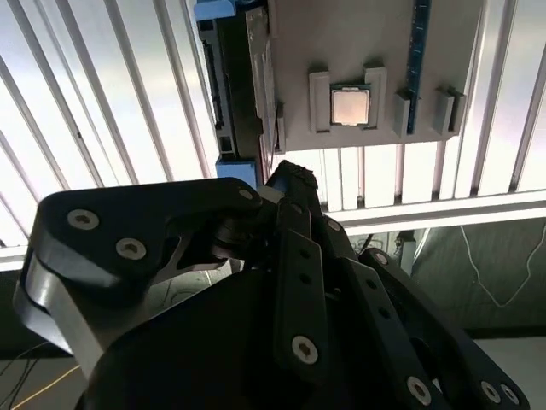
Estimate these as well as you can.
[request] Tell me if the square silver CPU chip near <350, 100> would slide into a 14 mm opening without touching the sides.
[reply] no
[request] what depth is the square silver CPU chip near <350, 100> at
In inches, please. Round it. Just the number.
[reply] 12
